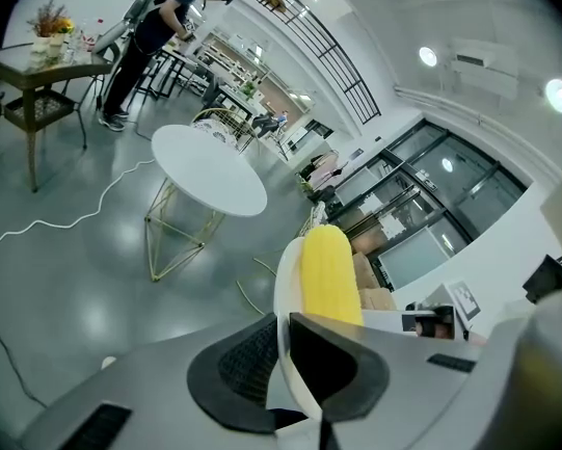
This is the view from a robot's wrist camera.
From the lens, the spot at pixel (220, 100) is about eight feet away.
As the crow flies, the spot at pixel (169, 116) to the spot at pixel (396, 205) is fifteen feet.
In camera coordinates, the spot at pixel (148, 268) has a depth of two feet.
From the viewpoint, the spot at pixel (396, 205) is farther than the spot at pixel (188, 325) by approximately nine feet.
The spot at pixel (169, 116) has a depth from the camera of six feet.
The estimated depth of the spot at pixel (265, 120) from the camera is seven feet.
The depth of the spot at pixel (221, 216) is five feet.
